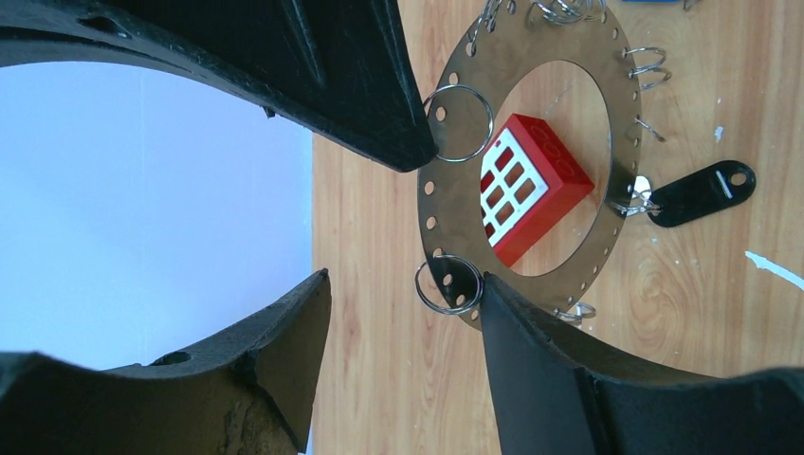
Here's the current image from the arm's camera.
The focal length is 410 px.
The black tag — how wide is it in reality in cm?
2.1 cm

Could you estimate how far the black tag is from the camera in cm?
19.9 cm

